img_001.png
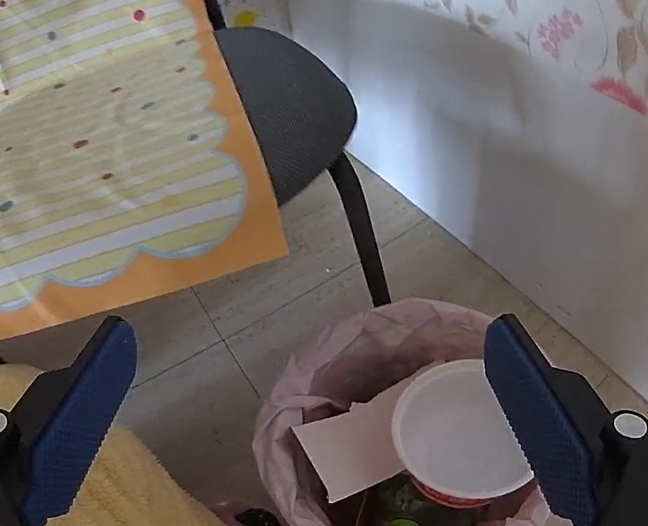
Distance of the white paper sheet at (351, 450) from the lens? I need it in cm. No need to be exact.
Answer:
about 40 cm
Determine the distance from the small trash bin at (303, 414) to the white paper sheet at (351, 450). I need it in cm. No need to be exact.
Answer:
about 7 cm
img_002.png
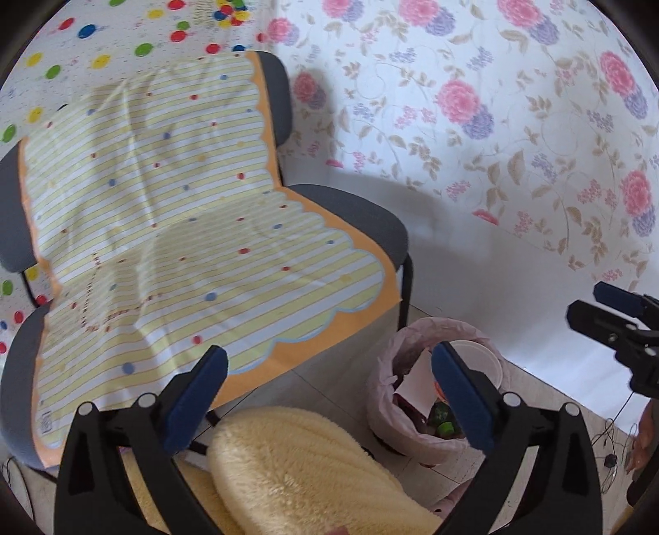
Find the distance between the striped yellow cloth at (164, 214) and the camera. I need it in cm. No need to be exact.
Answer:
about 38 cm
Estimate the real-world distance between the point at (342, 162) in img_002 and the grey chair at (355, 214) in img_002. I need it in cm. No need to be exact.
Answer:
about 39 cm
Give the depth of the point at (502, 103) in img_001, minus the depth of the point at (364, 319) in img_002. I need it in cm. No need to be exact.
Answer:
31 cm
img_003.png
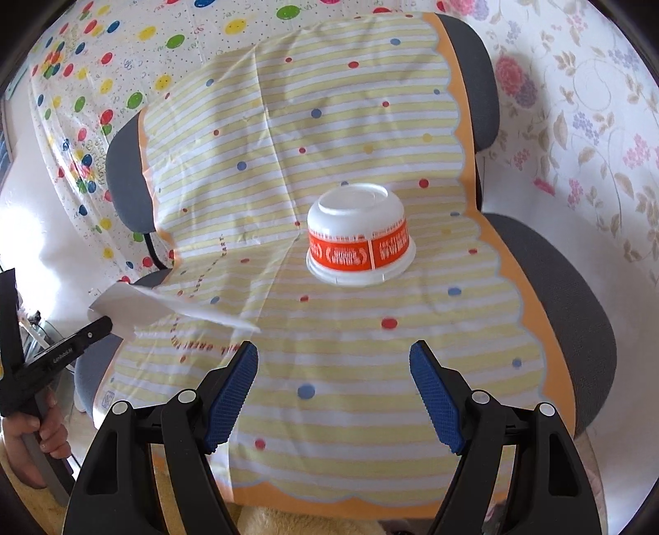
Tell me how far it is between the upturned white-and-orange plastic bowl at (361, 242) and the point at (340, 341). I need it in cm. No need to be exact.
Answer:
about 10 cm
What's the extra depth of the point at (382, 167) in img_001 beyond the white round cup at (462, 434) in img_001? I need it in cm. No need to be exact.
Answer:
about 59 cm
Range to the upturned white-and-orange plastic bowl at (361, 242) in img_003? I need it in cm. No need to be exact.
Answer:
about 25 cm
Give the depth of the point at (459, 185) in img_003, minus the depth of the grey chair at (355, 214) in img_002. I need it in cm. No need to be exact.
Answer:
-7 cm
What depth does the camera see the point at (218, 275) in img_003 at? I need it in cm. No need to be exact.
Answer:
about 36 cm
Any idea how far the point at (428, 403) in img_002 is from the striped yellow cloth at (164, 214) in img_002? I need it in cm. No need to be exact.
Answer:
about 59 cm
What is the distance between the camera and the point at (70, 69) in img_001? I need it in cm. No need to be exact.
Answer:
about 54 cm
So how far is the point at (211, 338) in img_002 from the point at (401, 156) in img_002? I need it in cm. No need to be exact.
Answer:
about 60 cm
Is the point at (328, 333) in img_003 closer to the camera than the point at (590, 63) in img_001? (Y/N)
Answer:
Y
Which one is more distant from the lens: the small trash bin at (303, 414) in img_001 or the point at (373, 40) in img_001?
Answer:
the point at (373, 40) in img_001
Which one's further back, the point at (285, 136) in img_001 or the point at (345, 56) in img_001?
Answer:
the point at (345, 56) in img_001
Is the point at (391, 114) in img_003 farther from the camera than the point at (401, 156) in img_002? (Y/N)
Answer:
N
